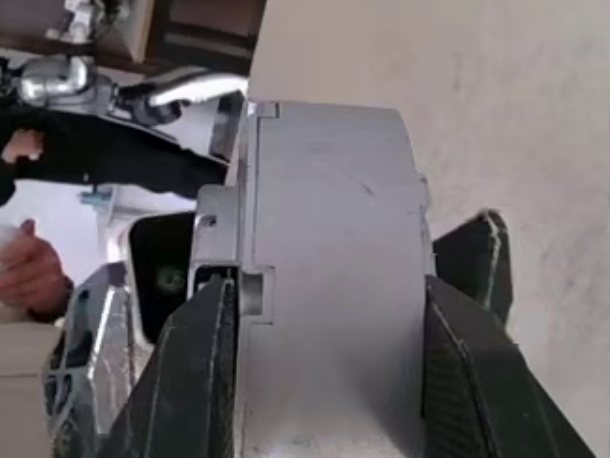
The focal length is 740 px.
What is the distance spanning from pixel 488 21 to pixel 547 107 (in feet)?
0.21

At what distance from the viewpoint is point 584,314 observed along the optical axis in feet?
0.83

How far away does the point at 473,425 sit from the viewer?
0.08 metres

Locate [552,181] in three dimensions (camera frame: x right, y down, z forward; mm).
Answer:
(88, -17, 273)

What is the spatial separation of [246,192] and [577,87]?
19.9cm

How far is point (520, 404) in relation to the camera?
7.7cm

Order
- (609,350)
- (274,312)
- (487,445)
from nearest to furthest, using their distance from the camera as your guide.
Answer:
(487,445)
(274,312)
(609,350)

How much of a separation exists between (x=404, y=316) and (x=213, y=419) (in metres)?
0.03

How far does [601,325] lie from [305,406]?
0.17 m

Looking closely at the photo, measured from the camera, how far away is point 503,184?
301mm

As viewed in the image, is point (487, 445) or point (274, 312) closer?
point (487, 445)

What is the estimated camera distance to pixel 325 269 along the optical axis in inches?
3.86

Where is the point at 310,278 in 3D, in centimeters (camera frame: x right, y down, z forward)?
(0.1, 0.6, 9.8)

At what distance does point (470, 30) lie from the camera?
34.0 cm

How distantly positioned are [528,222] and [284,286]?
20.4 cm

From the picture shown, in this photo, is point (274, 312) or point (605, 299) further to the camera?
point (605, 299)

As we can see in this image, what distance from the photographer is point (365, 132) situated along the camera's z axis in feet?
0.37

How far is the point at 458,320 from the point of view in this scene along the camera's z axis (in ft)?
0.30

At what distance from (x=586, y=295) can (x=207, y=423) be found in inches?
8.14

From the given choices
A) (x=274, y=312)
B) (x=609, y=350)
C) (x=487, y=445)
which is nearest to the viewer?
(x=487, y=445)

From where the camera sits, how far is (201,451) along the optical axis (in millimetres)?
68

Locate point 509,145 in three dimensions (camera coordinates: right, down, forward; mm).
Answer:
(80, -33, 301)
